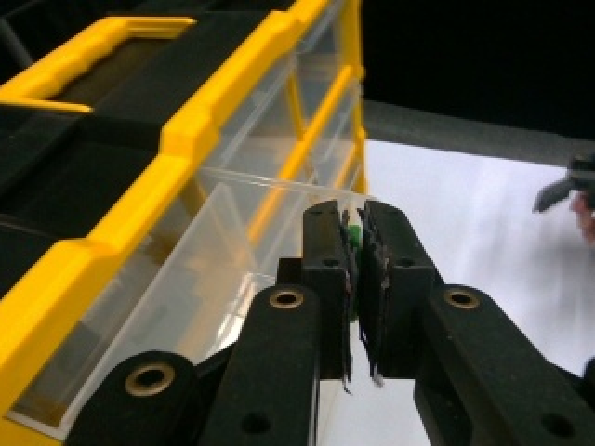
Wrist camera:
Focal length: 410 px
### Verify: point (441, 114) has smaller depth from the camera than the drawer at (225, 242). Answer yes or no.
no

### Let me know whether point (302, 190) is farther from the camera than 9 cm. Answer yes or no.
yes

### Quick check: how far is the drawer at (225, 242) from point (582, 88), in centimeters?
approx. 146.6 cm

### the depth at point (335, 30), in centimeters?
approx. 34.8 cm

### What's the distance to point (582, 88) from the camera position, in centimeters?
approx. 124.1 cm

